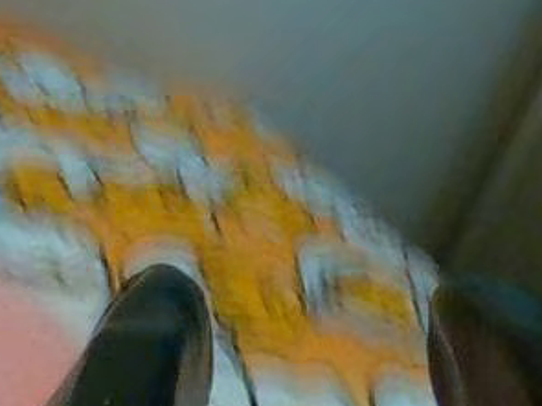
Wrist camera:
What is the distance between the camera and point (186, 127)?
101.4 cm.
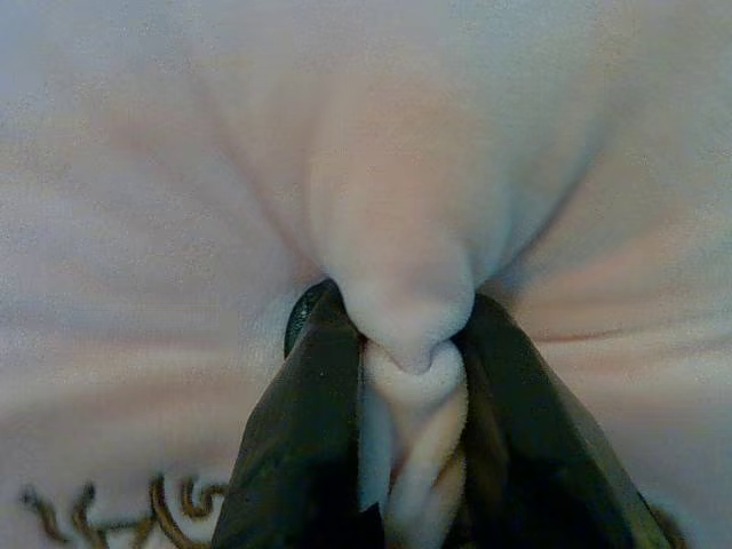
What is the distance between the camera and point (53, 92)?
8.4 cm.
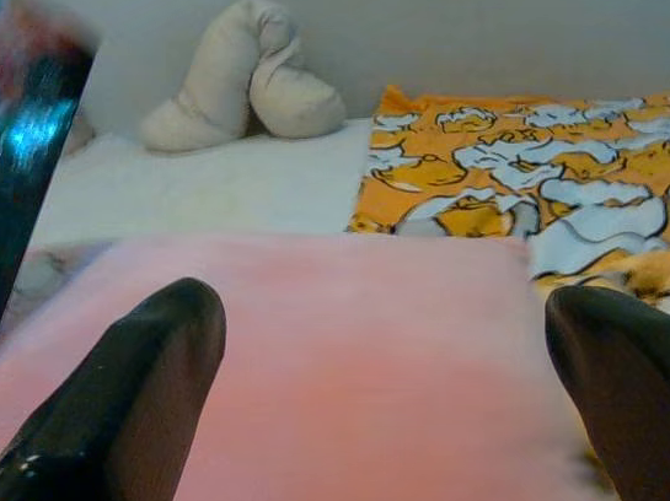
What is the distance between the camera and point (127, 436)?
6.1 cm.
